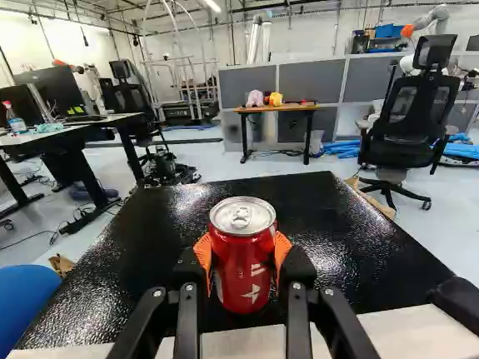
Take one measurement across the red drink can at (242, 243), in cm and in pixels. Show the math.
Physical size ≈ 11.6 cm
Edge pixels: (242, 196), (242, 313)
Size in pixels = 313 - 196 = 117 px
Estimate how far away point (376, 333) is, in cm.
17.5
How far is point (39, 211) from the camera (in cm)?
213.7
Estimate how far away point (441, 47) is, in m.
0.993
